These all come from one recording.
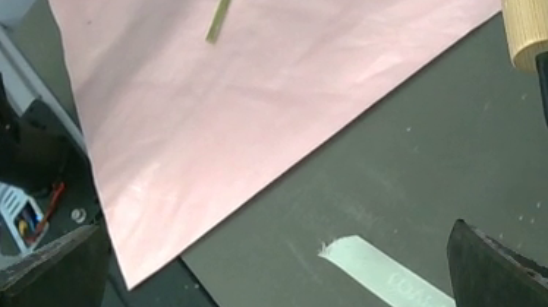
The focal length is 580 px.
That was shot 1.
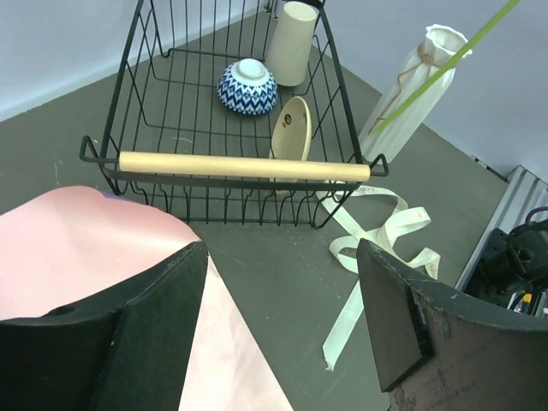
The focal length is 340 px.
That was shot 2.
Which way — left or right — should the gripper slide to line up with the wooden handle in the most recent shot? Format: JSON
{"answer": "left"}
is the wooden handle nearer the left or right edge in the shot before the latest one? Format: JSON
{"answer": "right"}
